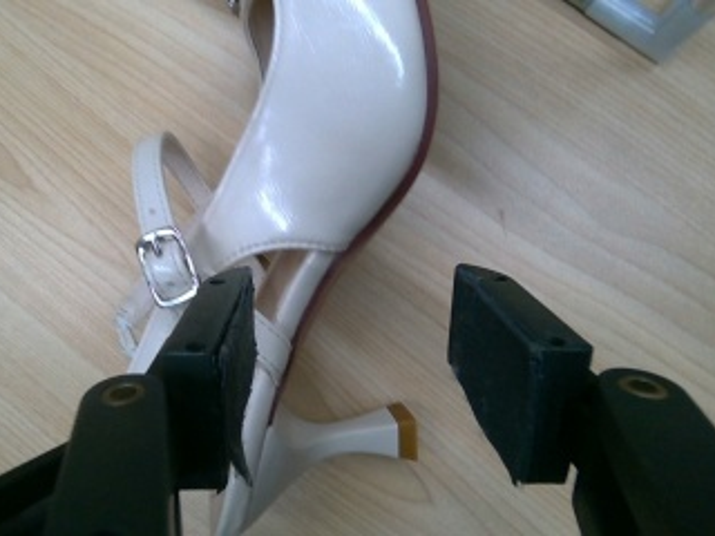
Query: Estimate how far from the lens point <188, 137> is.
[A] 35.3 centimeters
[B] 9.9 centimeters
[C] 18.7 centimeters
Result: C
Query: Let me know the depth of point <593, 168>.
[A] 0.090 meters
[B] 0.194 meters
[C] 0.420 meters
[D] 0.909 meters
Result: B
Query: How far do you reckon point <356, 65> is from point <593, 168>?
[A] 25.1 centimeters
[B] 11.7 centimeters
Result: B
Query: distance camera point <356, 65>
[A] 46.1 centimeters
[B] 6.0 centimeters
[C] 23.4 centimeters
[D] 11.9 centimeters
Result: D
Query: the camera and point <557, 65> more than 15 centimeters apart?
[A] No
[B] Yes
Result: B
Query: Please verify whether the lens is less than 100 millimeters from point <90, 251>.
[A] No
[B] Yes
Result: A
